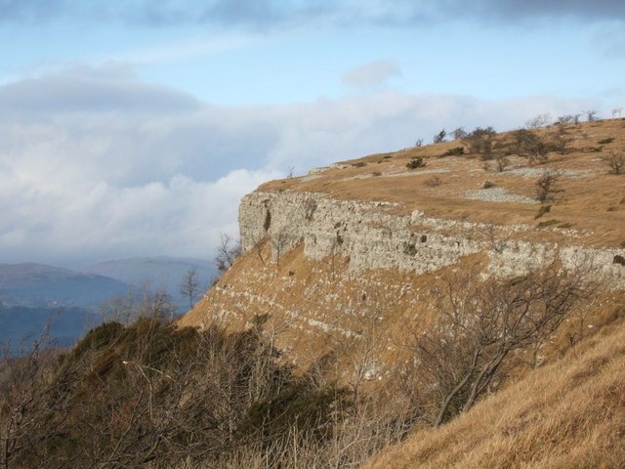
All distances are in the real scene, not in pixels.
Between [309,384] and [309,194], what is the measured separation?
27728 millimetres

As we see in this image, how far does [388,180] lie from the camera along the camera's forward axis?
237 ft

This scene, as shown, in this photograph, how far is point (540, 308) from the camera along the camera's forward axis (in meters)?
29.1

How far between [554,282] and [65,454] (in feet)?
69.6

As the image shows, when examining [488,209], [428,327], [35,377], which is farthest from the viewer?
[488,209]

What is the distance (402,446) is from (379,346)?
28219 millimetres

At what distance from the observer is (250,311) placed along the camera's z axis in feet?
204

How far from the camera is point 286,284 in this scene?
60.7 metres

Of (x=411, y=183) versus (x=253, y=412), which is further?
(x=411, y=183)

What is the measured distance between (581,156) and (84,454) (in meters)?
67.5

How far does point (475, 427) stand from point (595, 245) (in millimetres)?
22890

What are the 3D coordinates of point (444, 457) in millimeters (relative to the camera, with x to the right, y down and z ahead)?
(2823, 4761, 13164)

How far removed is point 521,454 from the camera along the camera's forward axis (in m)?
11.7

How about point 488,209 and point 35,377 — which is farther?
point 488,209

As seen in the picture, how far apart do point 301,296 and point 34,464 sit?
130 feet

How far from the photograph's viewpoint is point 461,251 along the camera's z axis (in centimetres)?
4391

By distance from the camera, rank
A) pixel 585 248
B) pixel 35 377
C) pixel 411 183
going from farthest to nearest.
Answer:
pixel 411 183 → pixel 585 248 → pixel 35 377

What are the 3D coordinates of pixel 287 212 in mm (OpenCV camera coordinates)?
(-2886, -2546, 71500)

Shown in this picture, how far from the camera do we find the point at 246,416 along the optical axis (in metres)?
34.8

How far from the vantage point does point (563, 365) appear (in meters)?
20.3

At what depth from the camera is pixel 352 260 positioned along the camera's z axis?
54.6 m

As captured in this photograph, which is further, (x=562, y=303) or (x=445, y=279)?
(x=445, y=279)

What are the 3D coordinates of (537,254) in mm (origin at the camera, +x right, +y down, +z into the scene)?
(13635, 1213, 37375)
